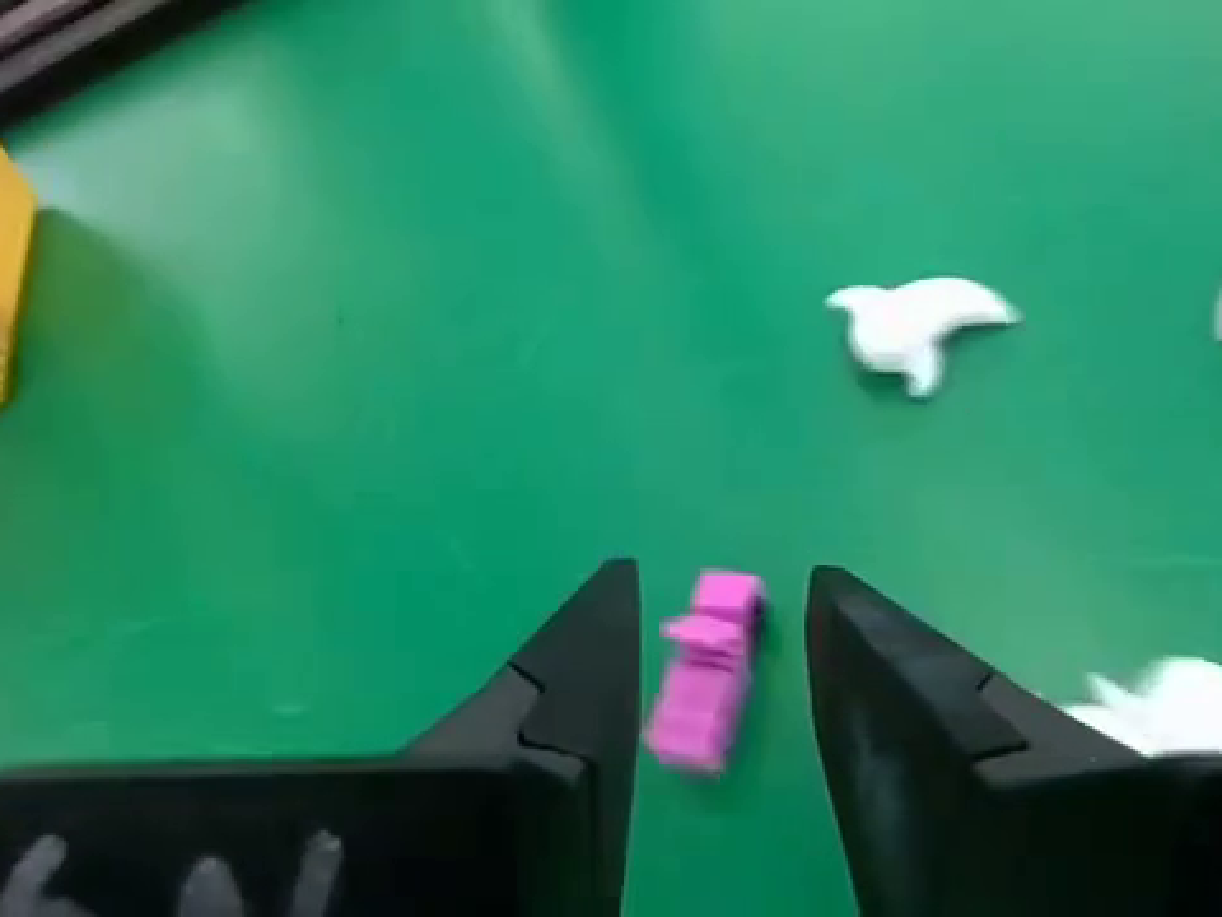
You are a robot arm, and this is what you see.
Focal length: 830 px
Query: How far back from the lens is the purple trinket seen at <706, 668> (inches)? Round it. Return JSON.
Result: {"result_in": 5}
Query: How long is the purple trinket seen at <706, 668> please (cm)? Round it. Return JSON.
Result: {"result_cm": 3}
